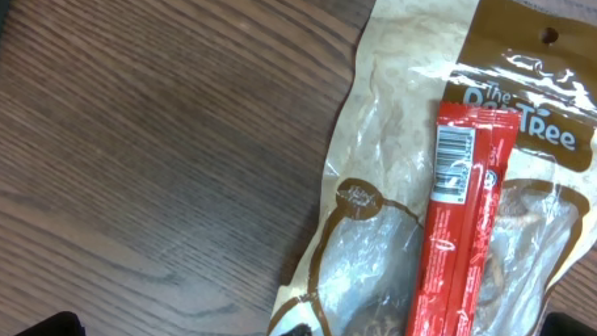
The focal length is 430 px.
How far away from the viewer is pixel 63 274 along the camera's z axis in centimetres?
24.7

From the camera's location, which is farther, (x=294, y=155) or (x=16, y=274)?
(x=16, y=274)

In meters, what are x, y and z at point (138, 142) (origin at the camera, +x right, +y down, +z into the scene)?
(-0.084, -0.013, 0.225)

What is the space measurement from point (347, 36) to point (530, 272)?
0.474ft

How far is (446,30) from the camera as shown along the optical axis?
0.19 m

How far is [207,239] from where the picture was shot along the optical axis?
234 millimetres

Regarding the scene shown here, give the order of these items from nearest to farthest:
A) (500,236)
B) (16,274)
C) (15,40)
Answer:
(500,236)
(15,40)
(16,274)

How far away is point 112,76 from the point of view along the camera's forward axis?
8.58 inches

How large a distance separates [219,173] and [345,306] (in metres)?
0.10

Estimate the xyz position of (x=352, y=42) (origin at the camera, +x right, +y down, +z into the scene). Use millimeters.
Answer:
(26, -59, 205)

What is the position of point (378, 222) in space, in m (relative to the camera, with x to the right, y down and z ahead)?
(0.040, 0.027, 0.212)

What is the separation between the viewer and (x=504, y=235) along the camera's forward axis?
0.19 m

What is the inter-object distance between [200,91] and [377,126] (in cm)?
9.0

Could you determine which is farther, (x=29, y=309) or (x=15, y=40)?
(x=29, y=309)

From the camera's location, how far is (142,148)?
22.5 cm

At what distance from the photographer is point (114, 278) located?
0.24 metres

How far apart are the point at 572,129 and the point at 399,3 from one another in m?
0.10

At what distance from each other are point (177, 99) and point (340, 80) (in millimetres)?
82

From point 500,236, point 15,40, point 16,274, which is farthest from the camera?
point 16,274

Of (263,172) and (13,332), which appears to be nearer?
(263,172)

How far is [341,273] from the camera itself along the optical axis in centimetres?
21.7

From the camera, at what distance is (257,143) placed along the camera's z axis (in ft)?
0.72

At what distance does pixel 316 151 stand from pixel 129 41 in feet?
0.35
